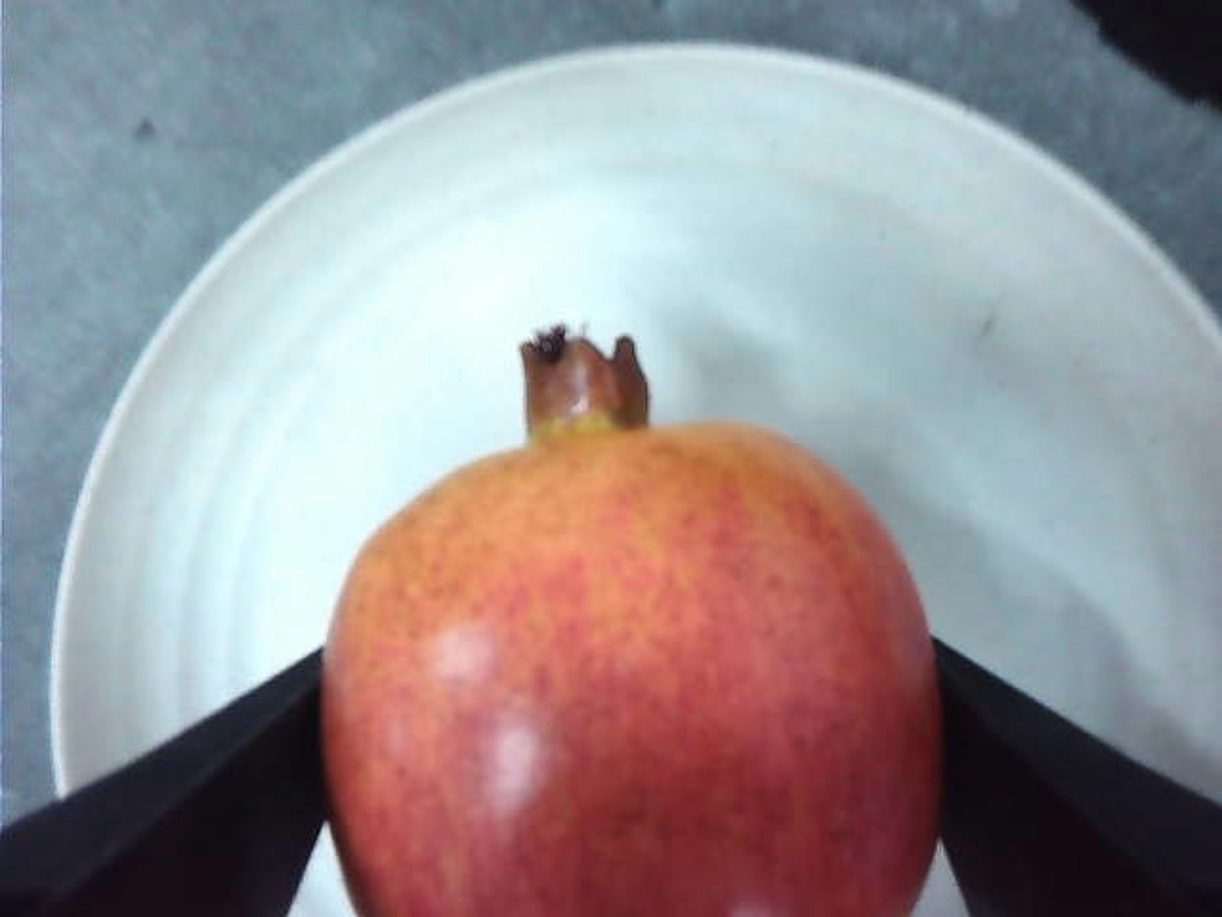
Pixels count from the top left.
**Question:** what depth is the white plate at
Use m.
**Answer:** 0.161 m.

